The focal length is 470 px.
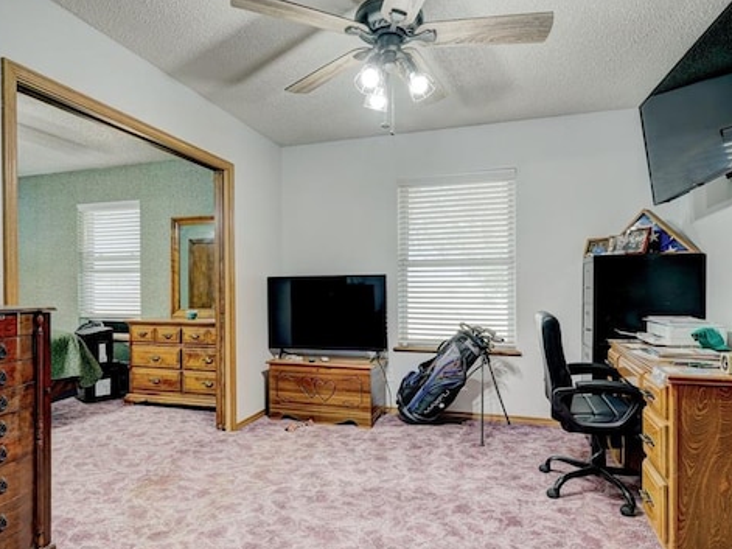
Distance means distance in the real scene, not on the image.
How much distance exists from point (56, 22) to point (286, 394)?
3006mm

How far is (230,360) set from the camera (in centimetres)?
381

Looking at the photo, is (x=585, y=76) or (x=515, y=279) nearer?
(x=585, y=76)

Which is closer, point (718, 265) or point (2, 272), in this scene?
point (2, 272)

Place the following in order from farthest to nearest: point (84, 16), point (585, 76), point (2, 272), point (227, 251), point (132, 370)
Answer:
1. point (132, 370)
2. point (227, 251)
3. point (585, 76)
4. point (84, 16)
5. point (2, 272)

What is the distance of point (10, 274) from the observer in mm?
2095

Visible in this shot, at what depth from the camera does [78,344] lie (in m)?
4.35

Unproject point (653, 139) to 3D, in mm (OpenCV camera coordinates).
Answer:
(1754, -820, 2944)

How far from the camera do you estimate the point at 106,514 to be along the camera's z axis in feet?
7.77

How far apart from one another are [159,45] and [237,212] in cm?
141

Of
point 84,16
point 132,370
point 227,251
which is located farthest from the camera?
point 132,370

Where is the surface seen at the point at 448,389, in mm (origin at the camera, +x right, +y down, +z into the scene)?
(644, 905, 3674)

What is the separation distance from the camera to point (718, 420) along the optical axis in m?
1.91

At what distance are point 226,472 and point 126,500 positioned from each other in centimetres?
58

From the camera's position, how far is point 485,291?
13.6 feet

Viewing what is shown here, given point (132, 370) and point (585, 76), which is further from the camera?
point (132, 370)

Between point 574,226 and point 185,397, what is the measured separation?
383cm

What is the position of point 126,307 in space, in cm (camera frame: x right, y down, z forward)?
(-275, 38, 537)

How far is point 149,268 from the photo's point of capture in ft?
17.1

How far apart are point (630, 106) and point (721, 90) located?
1632 millimetres

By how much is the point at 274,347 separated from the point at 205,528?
2214 millimetres

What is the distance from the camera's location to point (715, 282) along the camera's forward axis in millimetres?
2908

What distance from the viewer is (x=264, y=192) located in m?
4.41
